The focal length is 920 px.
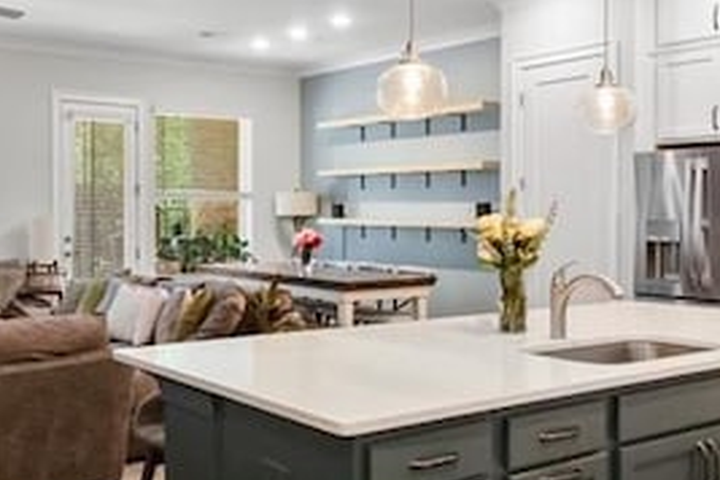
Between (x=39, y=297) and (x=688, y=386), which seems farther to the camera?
(x=39, y=297)

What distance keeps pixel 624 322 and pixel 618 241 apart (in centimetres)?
234

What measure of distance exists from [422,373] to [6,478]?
7.16ft

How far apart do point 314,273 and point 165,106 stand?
288cm

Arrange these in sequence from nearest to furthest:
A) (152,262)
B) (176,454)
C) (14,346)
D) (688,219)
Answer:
1. (176,454)
2. (14,346)
3. (688,219)
4. (152,262)

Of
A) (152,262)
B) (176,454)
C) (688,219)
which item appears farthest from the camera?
(152,262)

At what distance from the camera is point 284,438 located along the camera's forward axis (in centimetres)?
224

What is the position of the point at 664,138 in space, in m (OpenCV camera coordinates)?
(1.84, -0.62, 5.76)

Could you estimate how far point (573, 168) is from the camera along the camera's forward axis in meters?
6.31

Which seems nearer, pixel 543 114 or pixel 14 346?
pixel 14 346

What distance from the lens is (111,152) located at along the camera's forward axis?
871 cm

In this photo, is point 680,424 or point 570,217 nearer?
point 680,424

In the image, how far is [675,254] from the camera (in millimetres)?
5613

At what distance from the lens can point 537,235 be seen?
3.28 meters

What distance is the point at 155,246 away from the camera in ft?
29.5

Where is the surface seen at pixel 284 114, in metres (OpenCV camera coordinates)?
(-0.84, -1.37, 9.95)

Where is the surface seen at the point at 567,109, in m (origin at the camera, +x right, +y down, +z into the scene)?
(1.39, -0.89, 6.34)

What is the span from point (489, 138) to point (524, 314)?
4750 mm

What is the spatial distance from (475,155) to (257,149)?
2.66 metres

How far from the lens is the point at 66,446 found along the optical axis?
399cm

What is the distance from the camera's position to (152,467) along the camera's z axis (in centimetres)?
308

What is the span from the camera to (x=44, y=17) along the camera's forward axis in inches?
279

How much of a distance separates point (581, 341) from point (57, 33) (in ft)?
19.6
